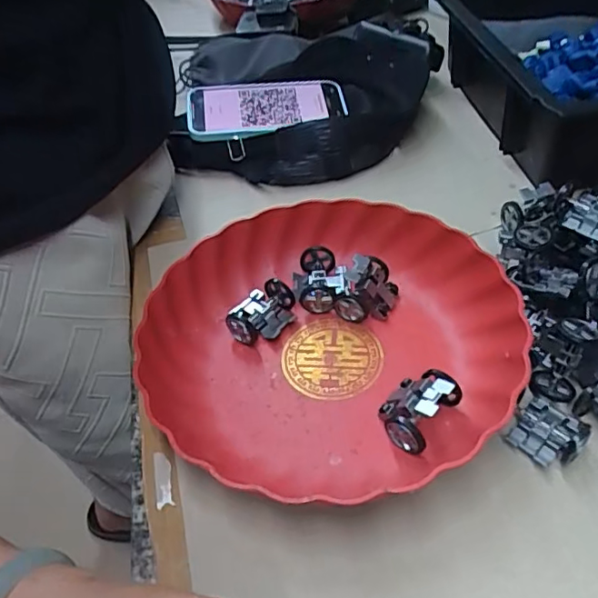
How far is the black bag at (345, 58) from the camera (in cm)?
64.0
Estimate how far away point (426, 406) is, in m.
0.334
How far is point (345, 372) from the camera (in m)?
0.365
